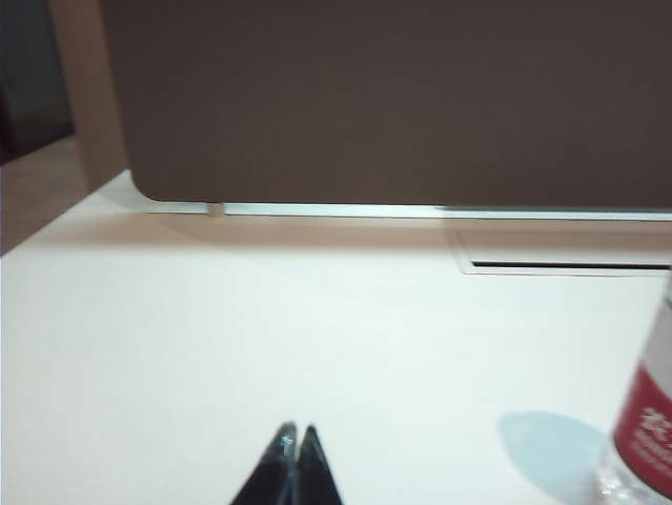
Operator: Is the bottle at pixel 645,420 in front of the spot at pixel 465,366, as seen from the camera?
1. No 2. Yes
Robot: 2. Yes
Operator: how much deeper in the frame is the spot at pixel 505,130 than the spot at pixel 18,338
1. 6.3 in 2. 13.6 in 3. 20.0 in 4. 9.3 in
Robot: 1. 6.3 in
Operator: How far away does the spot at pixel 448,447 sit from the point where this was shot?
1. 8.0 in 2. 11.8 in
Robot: 2. 11.8 in
